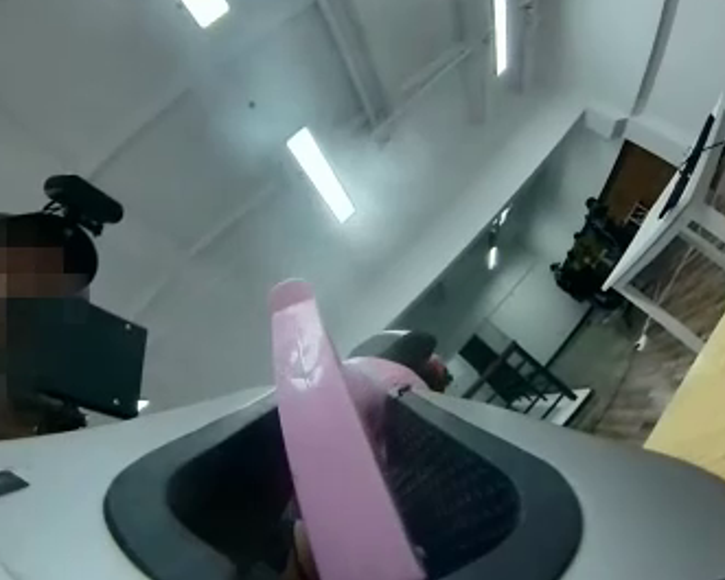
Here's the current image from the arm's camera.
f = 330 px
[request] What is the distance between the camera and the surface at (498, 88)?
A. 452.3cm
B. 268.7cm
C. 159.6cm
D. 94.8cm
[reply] A
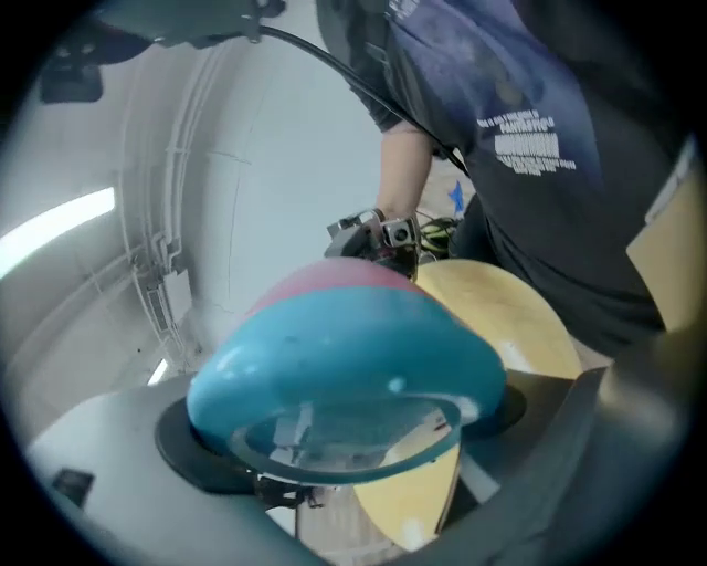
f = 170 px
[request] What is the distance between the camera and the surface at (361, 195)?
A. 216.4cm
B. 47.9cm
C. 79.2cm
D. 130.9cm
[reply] A
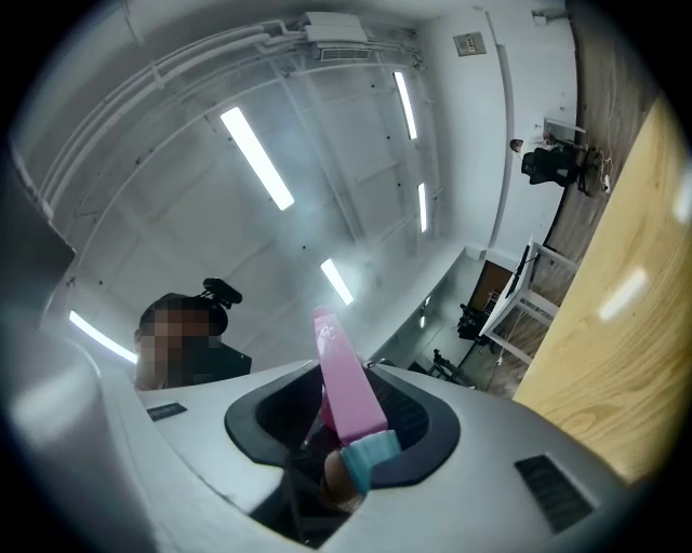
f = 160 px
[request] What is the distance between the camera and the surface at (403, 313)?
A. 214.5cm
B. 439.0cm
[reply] B
